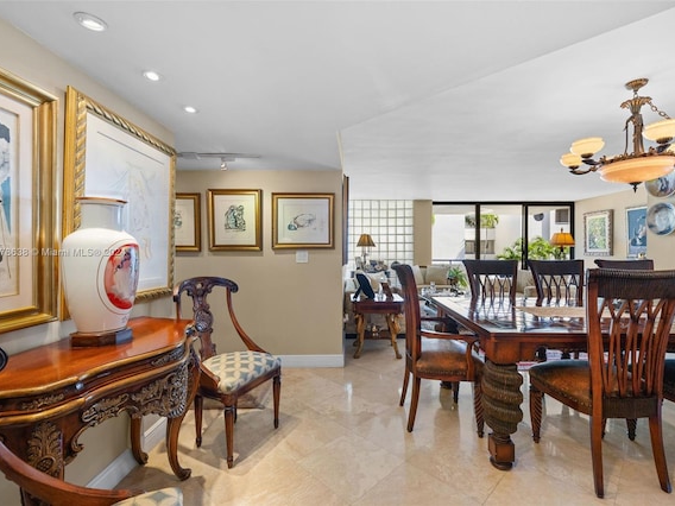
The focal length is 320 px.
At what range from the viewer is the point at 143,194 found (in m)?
1.97

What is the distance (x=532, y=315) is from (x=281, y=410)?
6.32 ft

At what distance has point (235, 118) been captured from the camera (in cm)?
207

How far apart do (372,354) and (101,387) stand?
3012 mm

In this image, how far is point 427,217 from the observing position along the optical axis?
7149 millimetres

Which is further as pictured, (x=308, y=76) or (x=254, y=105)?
(x=254, y=105)

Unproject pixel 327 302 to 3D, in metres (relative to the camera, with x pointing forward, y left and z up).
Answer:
(3.33, 0.09, -0.51)

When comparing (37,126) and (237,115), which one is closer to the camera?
(37,126)

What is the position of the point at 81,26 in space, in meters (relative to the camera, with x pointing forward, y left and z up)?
(1.23, 0.93, 0.83)

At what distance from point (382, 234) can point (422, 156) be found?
374 cm

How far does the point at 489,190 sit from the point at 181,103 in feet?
18.0

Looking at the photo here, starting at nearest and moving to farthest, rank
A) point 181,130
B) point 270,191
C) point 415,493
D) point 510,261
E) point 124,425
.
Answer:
point 415,493 → point 124,425 → point 181,130 → point 510,261 → point 270,191

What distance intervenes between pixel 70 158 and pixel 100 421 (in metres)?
1.09

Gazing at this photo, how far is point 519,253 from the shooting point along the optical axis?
7.46 meters

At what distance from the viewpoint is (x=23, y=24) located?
48.1 inches

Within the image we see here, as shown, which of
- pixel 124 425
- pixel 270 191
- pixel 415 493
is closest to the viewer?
pixel 415 493

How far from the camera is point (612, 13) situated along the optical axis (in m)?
1.10

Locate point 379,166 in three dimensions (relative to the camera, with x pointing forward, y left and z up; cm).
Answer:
(433, -58, 117)

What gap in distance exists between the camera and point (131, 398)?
117cm

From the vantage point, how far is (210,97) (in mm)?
1797

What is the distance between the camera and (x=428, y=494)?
155 cm

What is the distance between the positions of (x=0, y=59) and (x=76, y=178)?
0.45 meters

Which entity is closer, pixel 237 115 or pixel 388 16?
pixel 388 16
